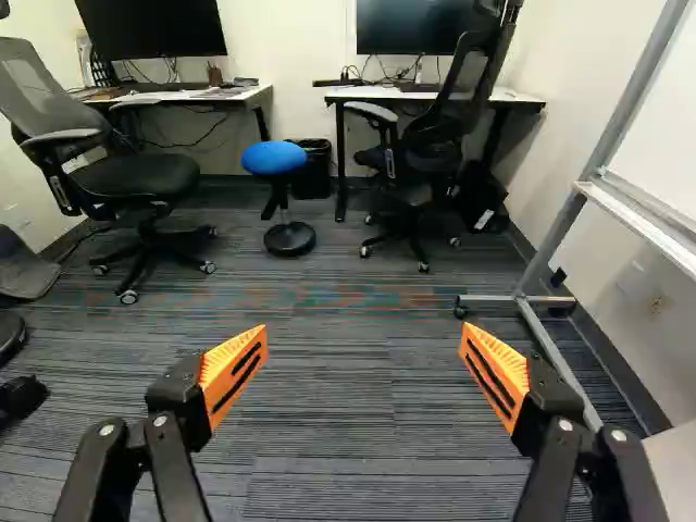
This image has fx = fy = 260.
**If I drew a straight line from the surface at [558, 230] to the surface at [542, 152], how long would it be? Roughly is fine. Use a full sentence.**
In the real scene, the surface at [558, 230] and the surface at [542, 152] are separated by 3 feet, point to point.

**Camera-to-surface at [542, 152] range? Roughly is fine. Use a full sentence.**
Measured from the camera, the surface at [542, 152] is 5 feet away.

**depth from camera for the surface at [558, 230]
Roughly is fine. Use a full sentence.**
The range from the camera to the surface at [558, 230] is 3 feet.

